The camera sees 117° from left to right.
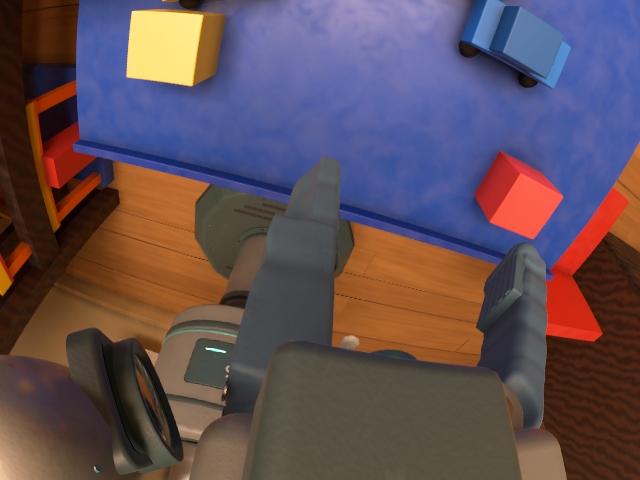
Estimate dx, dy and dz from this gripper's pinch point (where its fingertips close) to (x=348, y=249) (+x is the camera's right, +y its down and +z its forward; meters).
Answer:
(0.083, 0.054, 0.829)

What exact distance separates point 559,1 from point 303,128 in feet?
1.281

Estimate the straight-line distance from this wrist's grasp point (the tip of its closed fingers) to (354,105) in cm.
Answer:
25.8

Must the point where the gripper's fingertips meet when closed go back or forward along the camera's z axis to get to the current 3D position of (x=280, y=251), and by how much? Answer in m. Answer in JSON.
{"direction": "back", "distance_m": 0.066}

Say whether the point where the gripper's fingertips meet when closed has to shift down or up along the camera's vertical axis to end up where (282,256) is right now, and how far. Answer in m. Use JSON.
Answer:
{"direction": "down", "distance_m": 0.028}

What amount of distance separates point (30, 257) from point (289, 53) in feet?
3.198

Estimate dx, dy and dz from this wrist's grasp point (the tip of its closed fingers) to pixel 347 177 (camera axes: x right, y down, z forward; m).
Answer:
(0.032, -0.062, 0.278)

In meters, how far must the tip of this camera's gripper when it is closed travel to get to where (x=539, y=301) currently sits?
0.106

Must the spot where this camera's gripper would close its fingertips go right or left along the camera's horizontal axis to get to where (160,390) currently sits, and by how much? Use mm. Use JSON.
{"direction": "left", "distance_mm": 39}

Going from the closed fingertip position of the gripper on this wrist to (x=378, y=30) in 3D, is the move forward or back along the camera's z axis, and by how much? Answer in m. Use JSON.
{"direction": "forward", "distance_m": 0.150}

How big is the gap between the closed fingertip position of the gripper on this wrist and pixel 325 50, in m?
0.261

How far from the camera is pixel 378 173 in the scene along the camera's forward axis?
1.375 feet

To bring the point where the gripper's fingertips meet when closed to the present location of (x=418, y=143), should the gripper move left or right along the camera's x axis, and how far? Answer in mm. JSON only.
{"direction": "right", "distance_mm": 123}

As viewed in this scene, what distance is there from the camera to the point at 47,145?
65.7 cm

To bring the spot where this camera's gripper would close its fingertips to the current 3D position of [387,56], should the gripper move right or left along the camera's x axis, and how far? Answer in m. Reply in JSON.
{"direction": "right", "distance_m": 0.073}

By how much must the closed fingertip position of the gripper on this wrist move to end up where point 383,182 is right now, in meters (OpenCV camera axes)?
(0.083, -0.056, 0.279)

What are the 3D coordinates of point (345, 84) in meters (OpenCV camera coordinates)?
(0.031, -0.187, 0.345)

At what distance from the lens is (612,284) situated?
2.426 ft

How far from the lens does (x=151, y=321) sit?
1510 millimetres

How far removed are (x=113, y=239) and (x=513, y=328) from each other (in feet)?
5.149
